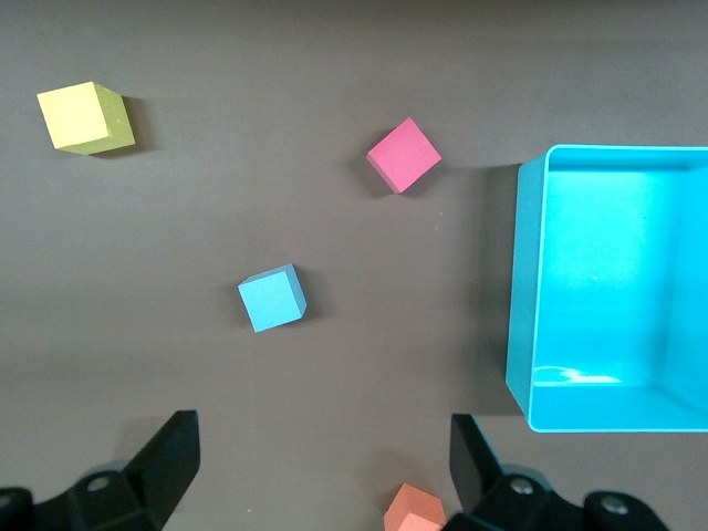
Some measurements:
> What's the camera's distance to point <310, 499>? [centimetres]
60.4 centimetres or so.
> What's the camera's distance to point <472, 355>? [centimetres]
57.5 centimetres or so.
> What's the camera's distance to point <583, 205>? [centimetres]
54.3 centimetres or so.
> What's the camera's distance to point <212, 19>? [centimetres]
50.6 centimetres or so.
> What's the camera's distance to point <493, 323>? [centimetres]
56.8 centimetres or so.
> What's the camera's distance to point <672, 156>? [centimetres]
47.9 centimetres or so.
